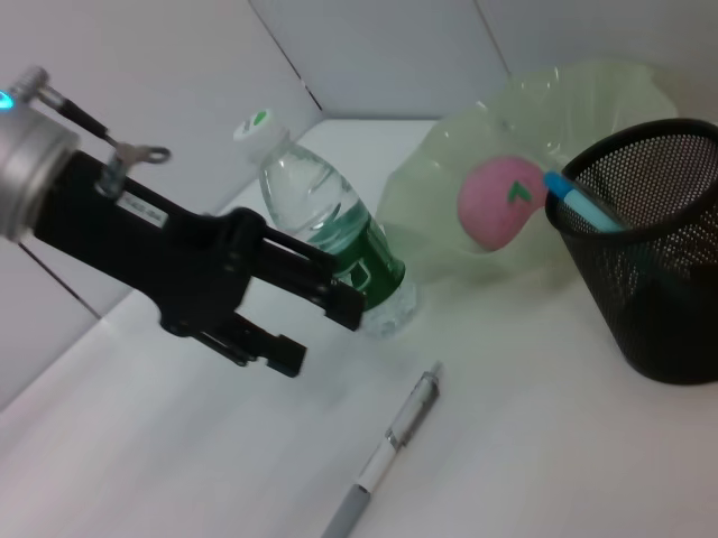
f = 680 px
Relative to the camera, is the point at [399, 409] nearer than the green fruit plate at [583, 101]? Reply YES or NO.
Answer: YES
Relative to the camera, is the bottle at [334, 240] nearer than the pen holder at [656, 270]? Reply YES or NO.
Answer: NO
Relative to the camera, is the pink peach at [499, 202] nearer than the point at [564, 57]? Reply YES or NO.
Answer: YES
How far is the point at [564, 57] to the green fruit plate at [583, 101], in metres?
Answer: 0.043 metres
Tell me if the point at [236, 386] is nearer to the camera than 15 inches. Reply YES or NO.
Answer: NO
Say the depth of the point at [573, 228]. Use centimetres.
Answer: 31.5 centimetres
